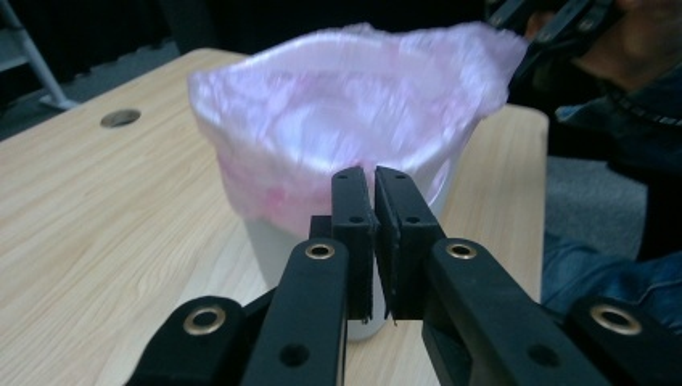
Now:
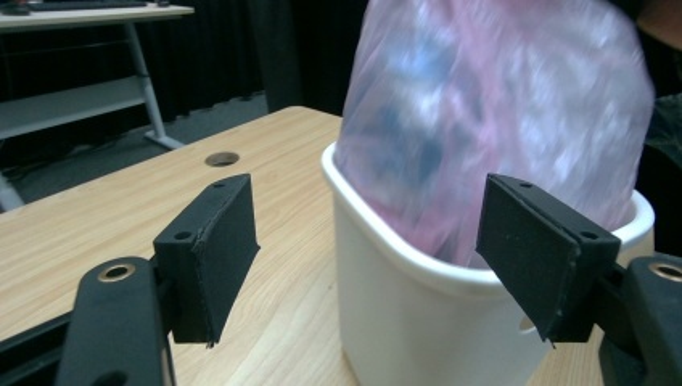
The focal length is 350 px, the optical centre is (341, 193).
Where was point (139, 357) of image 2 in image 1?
on the gripper
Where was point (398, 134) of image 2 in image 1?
moved
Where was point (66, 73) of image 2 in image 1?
out of view
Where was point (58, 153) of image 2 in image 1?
out of view
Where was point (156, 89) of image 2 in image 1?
[39, 44]
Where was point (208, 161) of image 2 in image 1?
[104, 122]
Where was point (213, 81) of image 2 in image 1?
[110, 28]
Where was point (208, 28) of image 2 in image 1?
out of view
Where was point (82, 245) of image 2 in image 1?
out of view
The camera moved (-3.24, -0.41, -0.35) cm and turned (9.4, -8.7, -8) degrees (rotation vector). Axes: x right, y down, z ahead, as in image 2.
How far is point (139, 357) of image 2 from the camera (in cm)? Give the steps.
Match in image 1: it moves with the camera, so can't triangulate
Depth: about 4.9 cm
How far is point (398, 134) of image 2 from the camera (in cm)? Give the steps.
Match in image 1: it moved, so can't triangulate
Depth: about 16.1 cm
